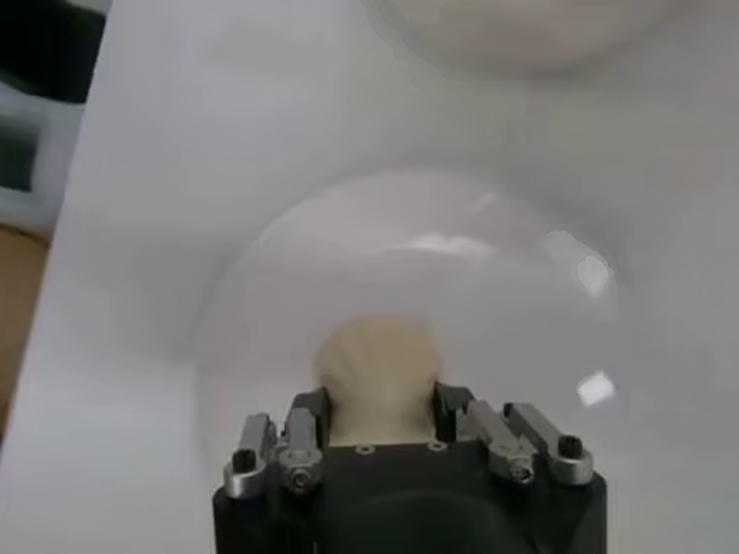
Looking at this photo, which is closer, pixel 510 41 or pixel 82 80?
pixel 510 41

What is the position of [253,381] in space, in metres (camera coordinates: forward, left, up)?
(0.347, 0.082, -0.074)

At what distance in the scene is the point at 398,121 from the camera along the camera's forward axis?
37.9cm

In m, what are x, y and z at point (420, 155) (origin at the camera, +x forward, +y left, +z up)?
(0.378, -0.038, 0.091)

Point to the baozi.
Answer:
[380,362]

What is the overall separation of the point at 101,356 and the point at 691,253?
1.478 feet

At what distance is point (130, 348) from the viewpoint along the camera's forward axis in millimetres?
342

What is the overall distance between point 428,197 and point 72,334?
269 mm

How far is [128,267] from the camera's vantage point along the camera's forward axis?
0.35 metres

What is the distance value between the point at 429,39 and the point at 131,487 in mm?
394

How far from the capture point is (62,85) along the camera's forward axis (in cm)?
79.9

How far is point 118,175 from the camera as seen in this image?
1.150 ft

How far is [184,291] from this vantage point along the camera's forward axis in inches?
13.76

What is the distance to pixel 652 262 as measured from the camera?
39.1 cm

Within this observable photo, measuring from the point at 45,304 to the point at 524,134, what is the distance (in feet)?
1.22

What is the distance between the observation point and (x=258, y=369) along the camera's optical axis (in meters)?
0.35

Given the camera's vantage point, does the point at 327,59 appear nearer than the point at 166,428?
No

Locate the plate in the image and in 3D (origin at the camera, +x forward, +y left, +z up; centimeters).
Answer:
(520, 285), at (37.0, -11.1, -0.6)

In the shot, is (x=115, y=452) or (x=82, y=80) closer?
(x=115, y=452)
